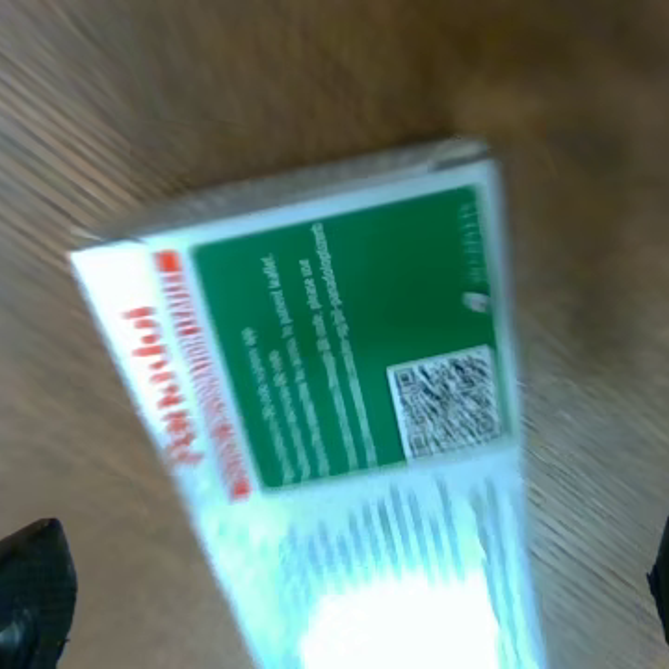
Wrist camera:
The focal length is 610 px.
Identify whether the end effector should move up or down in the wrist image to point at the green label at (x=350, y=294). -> Up
